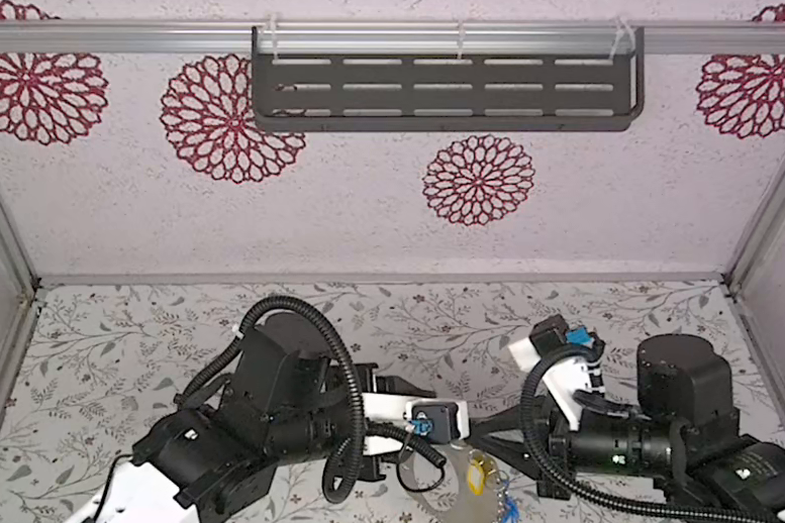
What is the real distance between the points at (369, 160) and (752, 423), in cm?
66.7
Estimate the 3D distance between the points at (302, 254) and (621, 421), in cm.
73.1
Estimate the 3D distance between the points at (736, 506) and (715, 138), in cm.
73.6
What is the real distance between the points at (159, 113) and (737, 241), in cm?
93.3
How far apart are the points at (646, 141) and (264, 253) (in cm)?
61.3
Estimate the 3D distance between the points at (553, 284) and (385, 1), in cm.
53.6
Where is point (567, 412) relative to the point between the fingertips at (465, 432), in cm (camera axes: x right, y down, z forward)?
7.4, -2.5, -7.6
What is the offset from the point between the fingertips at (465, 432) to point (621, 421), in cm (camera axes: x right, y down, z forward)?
12.0, -1.8, -7.6
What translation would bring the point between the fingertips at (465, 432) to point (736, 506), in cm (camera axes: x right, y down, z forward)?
16.5, 3.3, -17.6
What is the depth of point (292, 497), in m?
0.988
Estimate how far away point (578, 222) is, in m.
1.212
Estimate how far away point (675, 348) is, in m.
0.583
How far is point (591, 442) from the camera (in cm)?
63.4
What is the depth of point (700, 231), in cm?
122.2
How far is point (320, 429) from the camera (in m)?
0.615
